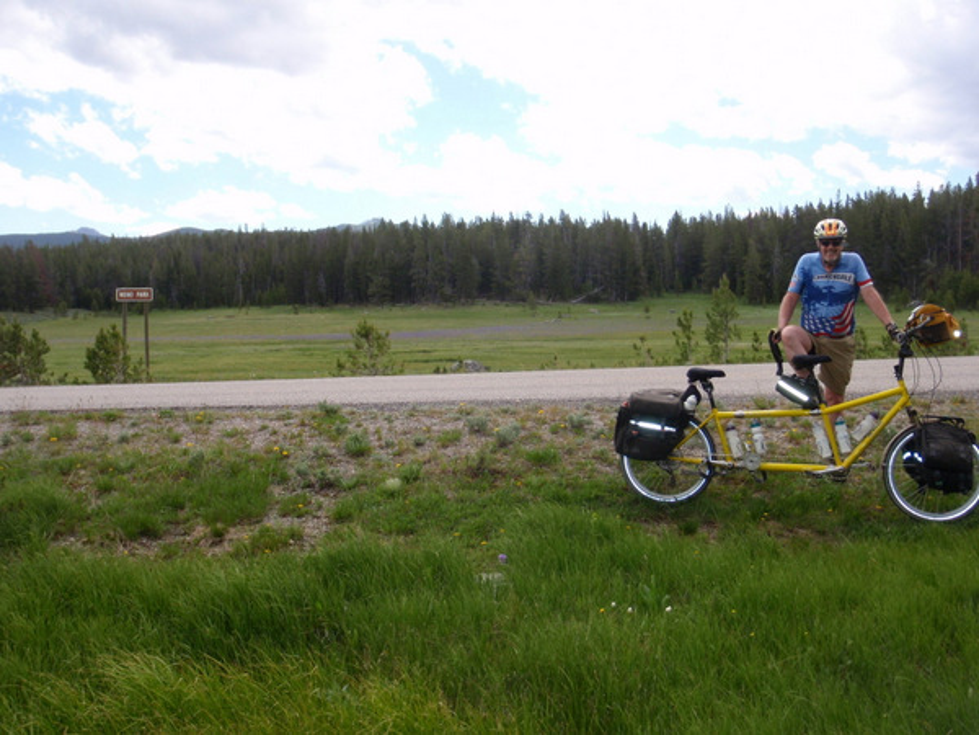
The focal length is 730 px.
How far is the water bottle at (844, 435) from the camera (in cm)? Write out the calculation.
Edge pixels: (838, 416), (847, 454)
Physical span ~ 30.6 cm
Apparent span = sqrt((847 - 838)**2 + (454 - 416)**2) = 39 px
Distance = focal length * physical span / apparent span = 730 * 30.6 / 39 = 572.8 cm
